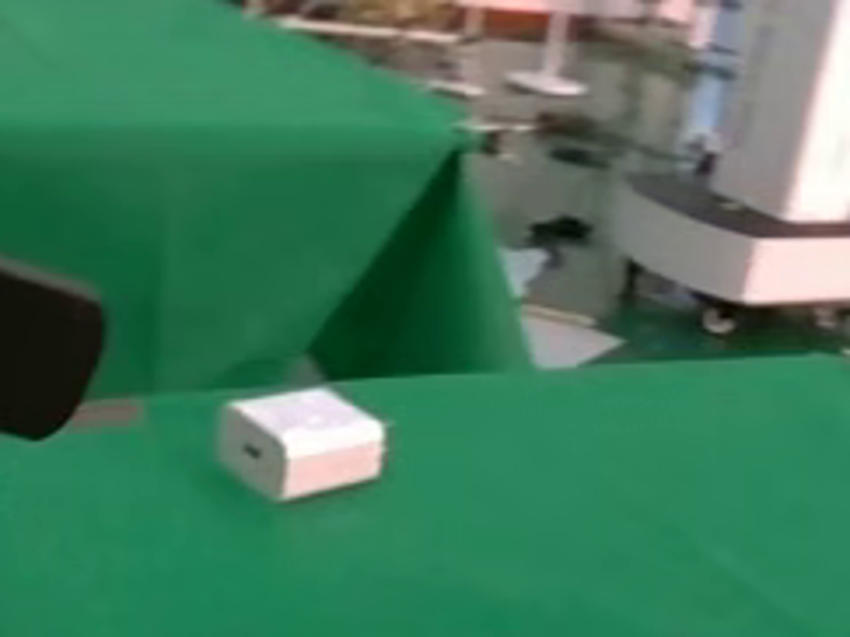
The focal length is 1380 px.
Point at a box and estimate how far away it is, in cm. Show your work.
Pixel: (299, 442)
Endpoints: (223, 456), (382, 432)
Size in the image = √((382 - 223)² + (456 - 432)²) = 161 px
Real size ≈ 6.7 cm
Depth = focal length × real size / size in the image = 1380 × 6.7 / 161 = 57.4 cm
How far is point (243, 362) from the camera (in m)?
1.192
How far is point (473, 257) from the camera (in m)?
1.242
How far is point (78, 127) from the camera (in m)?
1.030
